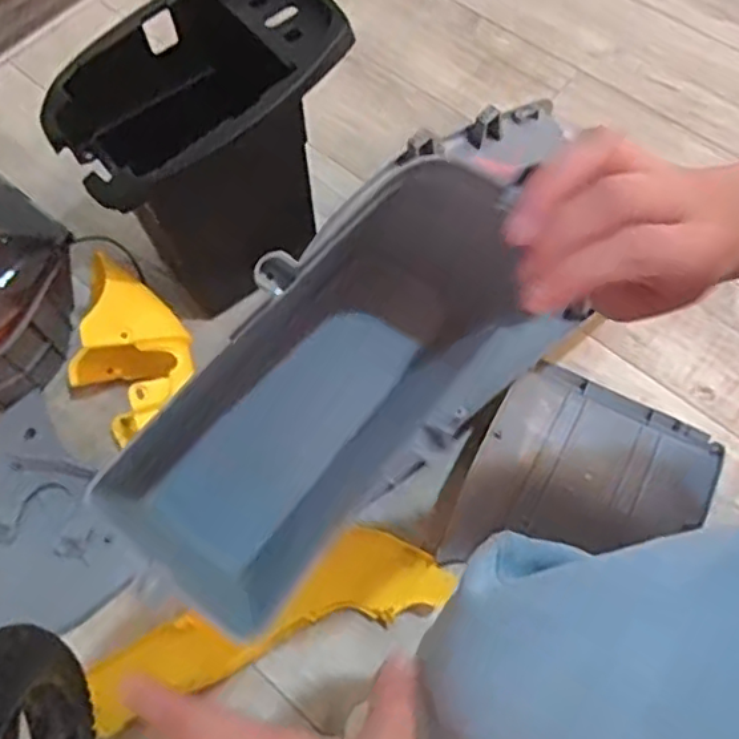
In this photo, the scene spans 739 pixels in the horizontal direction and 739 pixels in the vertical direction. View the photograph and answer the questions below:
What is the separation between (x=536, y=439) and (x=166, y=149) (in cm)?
58.9

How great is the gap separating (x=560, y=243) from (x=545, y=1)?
120.0 cm

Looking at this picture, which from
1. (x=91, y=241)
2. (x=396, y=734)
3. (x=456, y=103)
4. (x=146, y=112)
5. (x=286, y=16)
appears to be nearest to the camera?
(x=396, y=734)

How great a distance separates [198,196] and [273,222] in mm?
102

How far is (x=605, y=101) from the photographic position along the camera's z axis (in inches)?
47.44

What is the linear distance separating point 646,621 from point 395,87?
105.5 centimetres

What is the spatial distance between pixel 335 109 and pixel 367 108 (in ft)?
0.169

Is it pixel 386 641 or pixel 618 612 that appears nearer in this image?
pixel 618 612

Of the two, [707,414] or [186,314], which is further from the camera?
[186,314]

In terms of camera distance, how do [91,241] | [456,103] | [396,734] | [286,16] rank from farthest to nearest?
[456,103]
[91,241]
[286,16]
[396,734]

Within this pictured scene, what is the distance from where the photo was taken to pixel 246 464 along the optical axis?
447 mm

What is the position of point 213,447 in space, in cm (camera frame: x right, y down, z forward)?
(-9.3, 4.6, 44.3)

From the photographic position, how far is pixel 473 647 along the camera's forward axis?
0.354 m

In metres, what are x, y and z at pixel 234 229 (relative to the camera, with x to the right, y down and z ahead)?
(-0.180, -0.187, 0.999)

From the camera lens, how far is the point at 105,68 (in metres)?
0.892

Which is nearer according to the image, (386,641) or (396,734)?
(396,734)

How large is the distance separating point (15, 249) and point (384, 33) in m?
0.702

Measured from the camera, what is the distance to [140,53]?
888 millimetres

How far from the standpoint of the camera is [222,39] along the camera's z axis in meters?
0.889

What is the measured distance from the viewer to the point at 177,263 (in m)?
1.020

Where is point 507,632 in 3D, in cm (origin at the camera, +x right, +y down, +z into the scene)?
(6.5, 12.5, 35.5)

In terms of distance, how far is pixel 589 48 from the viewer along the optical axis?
125.6cm

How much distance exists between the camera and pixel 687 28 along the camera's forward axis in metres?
1.266
